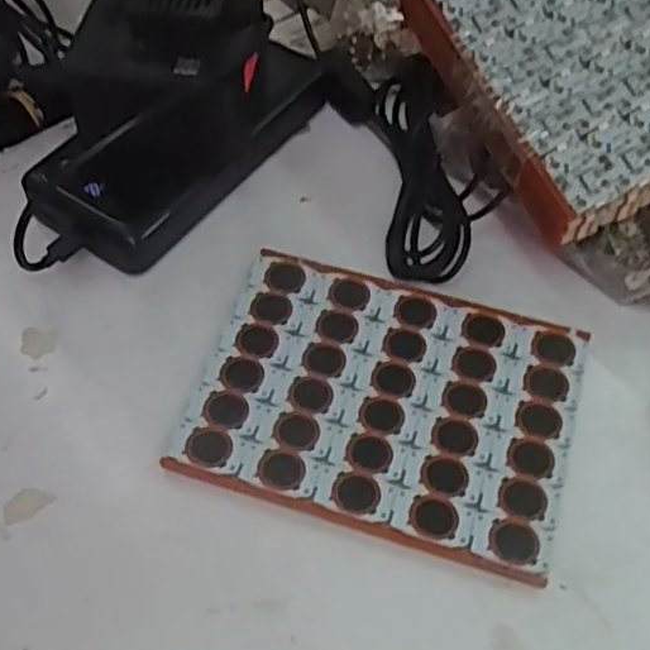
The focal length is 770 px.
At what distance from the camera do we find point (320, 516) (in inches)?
11.08

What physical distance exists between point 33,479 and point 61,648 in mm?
66

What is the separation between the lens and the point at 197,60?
33.1 centimetres

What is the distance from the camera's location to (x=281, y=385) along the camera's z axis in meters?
0.315

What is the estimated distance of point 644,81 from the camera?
32.4 cm

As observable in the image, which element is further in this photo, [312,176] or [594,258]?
[312,176]

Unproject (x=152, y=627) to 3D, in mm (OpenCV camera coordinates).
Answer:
(-60, 106, 259)

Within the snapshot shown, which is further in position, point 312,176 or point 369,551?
point 312,176

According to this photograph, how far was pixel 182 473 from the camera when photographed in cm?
29.1

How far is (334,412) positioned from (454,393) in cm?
5.0

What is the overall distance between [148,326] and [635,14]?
240mm

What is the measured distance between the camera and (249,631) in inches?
10.19

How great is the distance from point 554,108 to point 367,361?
0.126 m

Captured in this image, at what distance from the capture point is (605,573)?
27.8 cm

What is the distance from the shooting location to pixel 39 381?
32.0cm

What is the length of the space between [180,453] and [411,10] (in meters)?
0.233

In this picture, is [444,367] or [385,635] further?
[444,367]

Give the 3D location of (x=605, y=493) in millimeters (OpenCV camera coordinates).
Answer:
(107, 65, 295)

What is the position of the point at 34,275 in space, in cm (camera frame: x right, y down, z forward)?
(-12.9, -2.1, 34.1)

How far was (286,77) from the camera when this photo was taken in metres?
0.412

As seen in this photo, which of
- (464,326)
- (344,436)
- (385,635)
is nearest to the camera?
(385,635)

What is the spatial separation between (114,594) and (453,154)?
254 mm

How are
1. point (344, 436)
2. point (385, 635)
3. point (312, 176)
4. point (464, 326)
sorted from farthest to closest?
point (312, 176) → point (464, 326) → point (344, 436) → point (385, 635)
